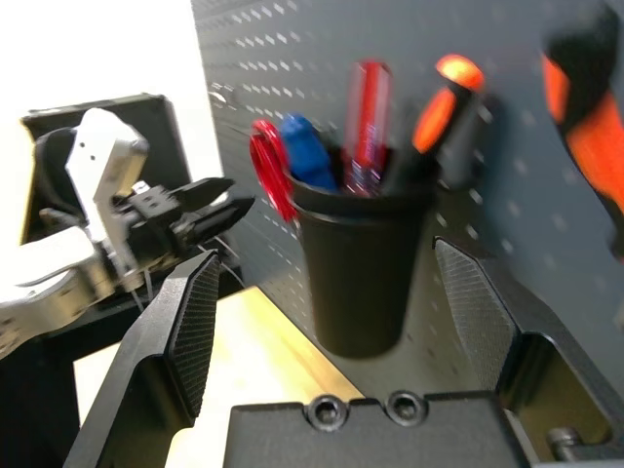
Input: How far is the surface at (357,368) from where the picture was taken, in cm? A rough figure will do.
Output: about 42 centimeters
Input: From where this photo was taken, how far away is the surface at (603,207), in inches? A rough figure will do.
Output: about 7 inches
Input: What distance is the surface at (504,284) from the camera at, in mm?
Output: about 93 millimeters
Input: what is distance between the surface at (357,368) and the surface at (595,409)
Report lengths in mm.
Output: about 376 millimeters
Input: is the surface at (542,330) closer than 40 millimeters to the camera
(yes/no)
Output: no
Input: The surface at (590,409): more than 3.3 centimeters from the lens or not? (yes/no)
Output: yes
